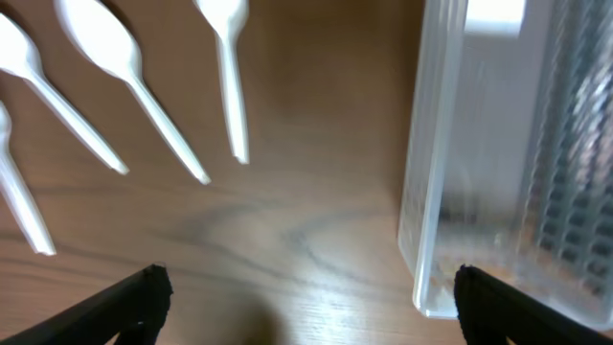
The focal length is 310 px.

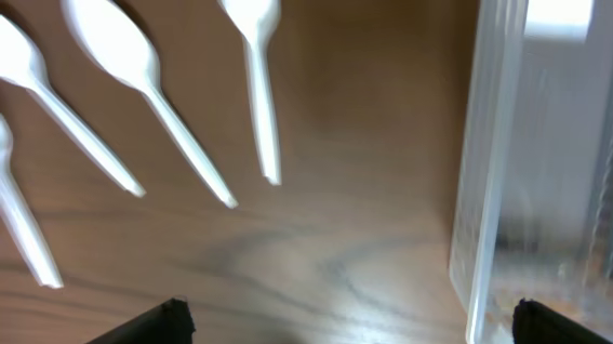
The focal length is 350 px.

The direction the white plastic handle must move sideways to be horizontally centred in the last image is right.
